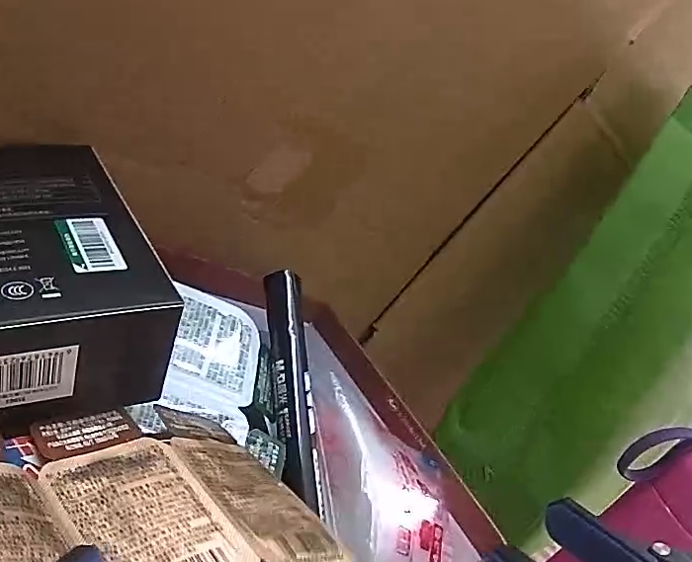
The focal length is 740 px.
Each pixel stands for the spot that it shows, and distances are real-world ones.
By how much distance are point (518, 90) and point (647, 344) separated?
0.19 metres

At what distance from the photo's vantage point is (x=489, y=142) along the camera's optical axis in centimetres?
44.4

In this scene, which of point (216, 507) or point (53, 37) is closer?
point (216, 507)

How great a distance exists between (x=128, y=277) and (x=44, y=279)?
25 mm

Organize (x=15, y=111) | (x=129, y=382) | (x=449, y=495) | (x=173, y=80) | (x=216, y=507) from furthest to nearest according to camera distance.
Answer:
(x=449, y=495) > (x=173, y=80) > (x=15, y=111) > (x=129, y=382) > (x=216, y=507)

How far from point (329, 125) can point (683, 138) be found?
0.26 m

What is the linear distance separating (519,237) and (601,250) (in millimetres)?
72

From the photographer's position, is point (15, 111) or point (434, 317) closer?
point (15, 111)

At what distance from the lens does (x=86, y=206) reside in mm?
235

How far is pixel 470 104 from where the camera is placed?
403 mm

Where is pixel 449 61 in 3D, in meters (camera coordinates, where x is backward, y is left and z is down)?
(-0.368, -0.054, -0.115)

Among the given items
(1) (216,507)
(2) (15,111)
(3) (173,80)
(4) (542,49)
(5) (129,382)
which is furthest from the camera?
(4) (542,49)

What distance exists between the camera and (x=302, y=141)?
0.35 metres

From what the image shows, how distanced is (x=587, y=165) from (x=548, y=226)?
0.06 metres

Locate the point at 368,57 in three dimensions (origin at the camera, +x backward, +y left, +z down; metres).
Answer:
(-0.335, -0.011, -0.106)

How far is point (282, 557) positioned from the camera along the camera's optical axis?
7.44 inches

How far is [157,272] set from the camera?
0.22 meters

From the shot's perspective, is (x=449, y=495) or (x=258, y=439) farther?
(x=449, y=495)

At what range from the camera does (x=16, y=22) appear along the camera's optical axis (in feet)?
0.74

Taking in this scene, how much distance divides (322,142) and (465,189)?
0.450 feet

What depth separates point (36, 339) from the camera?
188 millimetres

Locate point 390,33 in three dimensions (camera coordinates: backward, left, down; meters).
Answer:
(-0.332, -0.022, -0.117)

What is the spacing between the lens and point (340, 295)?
1.560 feet
